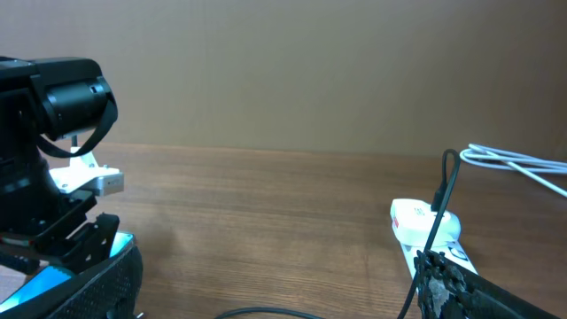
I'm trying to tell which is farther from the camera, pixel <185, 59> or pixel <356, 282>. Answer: pixel <185, 59>
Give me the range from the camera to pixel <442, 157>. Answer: around 615mm
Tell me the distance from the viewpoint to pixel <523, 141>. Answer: around 589mm
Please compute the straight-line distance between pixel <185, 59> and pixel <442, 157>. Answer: around 579mm
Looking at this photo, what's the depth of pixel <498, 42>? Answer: around 516mm
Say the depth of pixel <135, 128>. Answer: around 664mm
